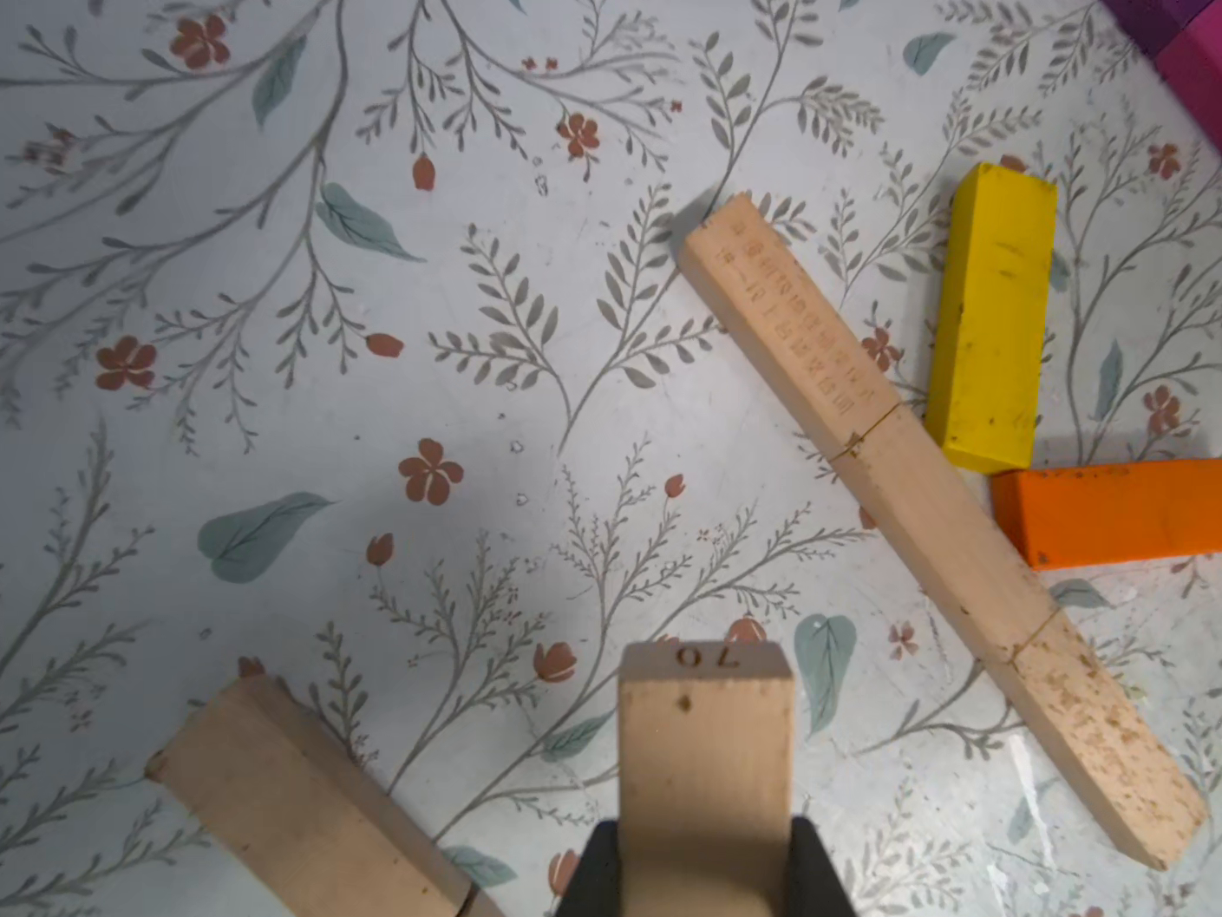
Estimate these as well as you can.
What's your best estimate of how long the tan plank at column 741, row 269 is? Measure in cm. It measures roughly 22.2 centimetres.
What's the overall length of the yellow block at column 996, row 284? Measure in cm. Looks like 9.1 centimetres.
Can the hand, opened 1 centimetre, get around the tan plank at column 741, row 269? Answer yes or no. No.
